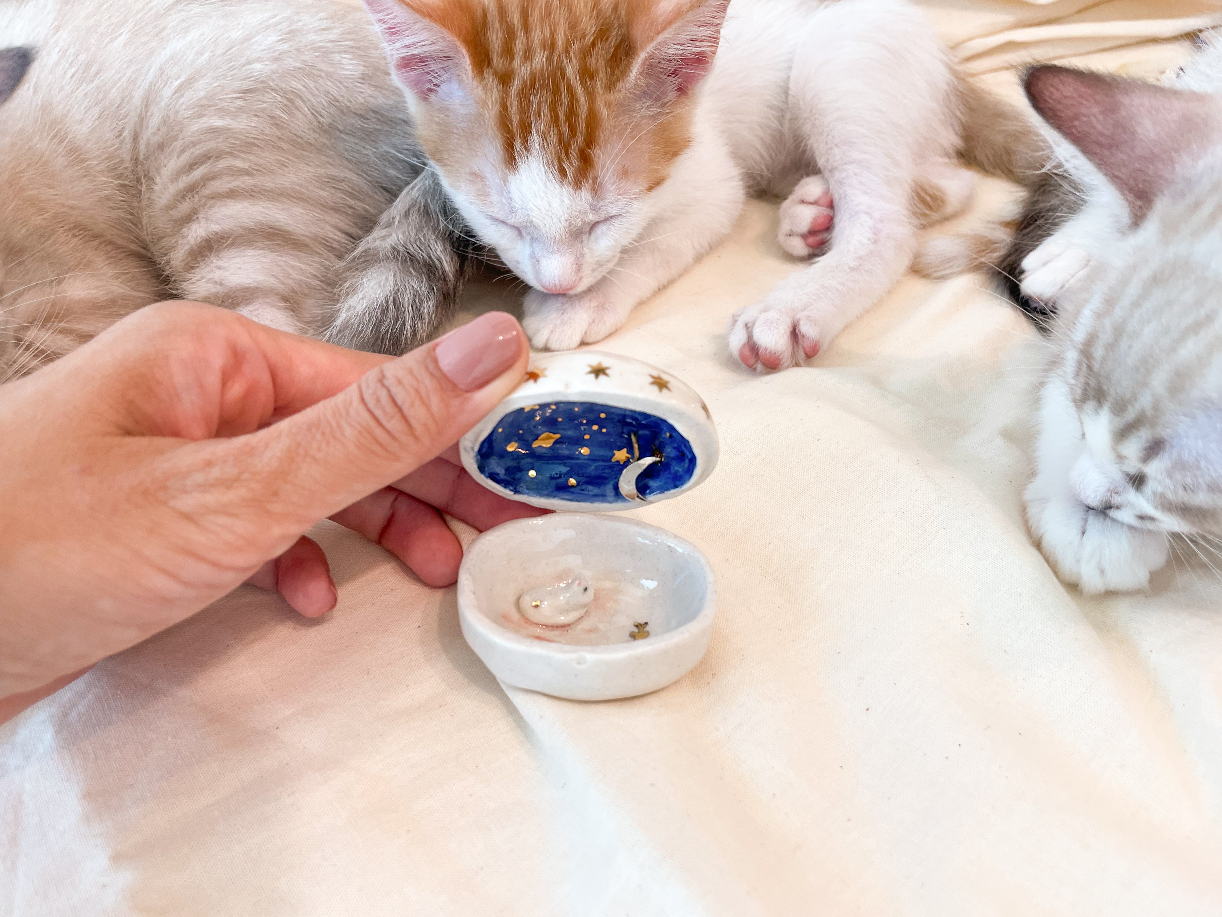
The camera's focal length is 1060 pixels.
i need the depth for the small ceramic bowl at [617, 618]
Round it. Roughly 8 inches.
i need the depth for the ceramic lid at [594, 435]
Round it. Roughly 8 inches.
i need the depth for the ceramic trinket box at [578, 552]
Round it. Roughly 8 inches.
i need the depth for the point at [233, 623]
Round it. Roughly 8 inches.
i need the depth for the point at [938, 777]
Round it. Roughly 7 inches.
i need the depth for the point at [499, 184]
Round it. Roughly 11 inches.
